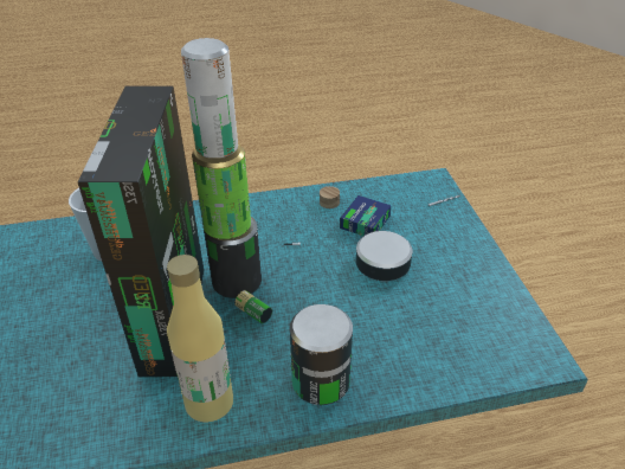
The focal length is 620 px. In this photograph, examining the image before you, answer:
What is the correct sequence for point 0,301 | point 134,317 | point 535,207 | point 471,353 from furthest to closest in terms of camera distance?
1. point 535,207
2. point 0,301
3. point 471,353
4. point 134,317

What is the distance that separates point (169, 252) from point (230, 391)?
182 mm

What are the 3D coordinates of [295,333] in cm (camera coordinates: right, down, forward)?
(-2.0, 11.4, 71.2)

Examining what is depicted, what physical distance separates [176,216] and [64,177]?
1883 millimetres

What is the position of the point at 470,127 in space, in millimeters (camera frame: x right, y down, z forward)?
(697, -473, 2741)

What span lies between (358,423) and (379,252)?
0.28 m

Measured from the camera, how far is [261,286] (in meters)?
0.93

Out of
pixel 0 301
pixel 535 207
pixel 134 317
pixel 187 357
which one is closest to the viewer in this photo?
pixel 187 357

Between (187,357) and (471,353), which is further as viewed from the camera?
(471,353)

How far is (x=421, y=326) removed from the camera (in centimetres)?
86.4

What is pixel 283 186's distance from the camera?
2.40 m

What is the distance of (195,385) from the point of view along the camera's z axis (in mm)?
702

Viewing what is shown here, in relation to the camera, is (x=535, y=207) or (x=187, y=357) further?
(x=535, y=207)

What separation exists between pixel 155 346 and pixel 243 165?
0.25 meters

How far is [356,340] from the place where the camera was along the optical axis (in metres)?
0.84

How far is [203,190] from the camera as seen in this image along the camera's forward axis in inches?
31.17

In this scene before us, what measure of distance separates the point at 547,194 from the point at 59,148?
1978 millimetres

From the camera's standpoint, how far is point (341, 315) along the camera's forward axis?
2.403 ft

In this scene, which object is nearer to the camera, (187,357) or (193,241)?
(187,357)

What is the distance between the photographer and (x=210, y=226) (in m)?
0.83

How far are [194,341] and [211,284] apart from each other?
0.28 meters

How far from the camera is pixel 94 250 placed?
95.9 cm

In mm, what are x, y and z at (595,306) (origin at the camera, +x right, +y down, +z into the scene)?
(880, 222, 1907)
